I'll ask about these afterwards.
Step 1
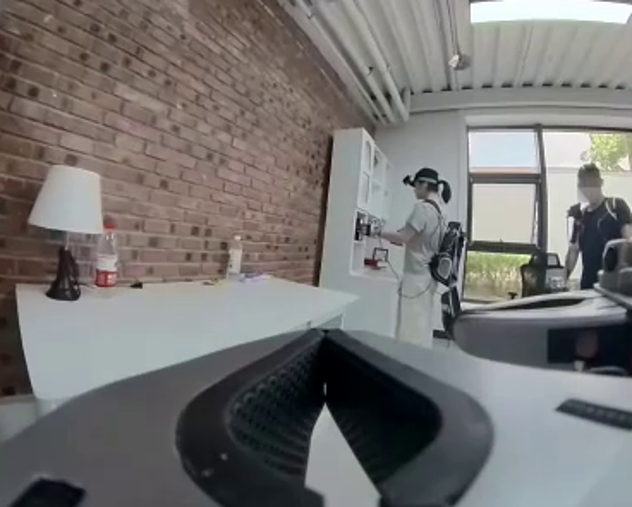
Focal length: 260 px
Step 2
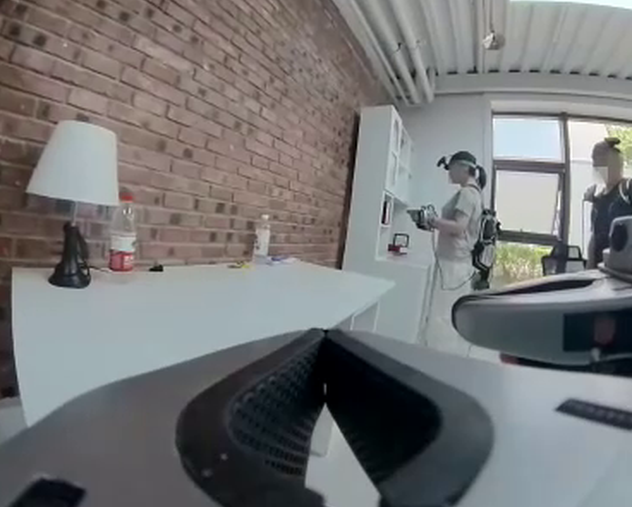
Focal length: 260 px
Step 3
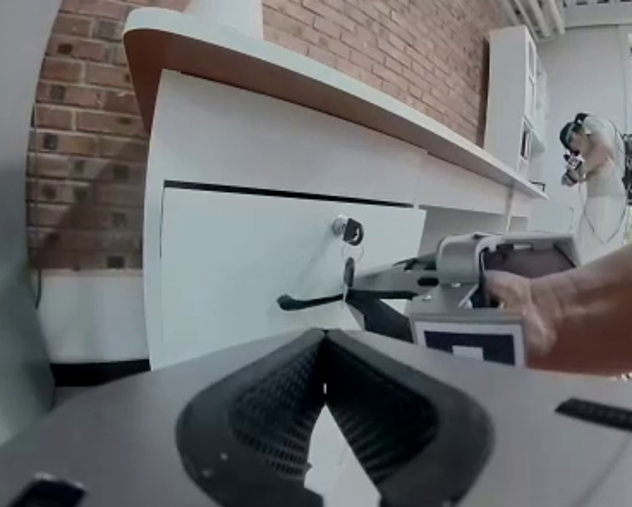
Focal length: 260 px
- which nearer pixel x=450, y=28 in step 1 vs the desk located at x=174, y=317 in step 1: the desk located at x=174, y=317 in step 1
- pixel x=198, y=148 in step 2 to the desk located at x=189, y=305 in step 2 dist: 58 centimetres
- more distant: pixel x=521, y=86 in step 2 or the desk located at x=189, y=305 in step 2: pixel x=521, y=86 in step 2
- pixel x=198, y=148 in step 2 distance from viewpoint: 83 centimetres
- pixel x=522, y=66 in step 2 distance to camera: 190 centimetres
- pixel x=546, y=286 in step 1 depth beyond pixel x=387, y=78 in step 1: 29 centimetres
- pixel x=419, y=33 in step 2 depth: 185 centimetres
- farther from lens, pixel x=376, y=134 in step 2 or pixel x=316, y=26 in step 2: pixel x=376, y=134 in step 2
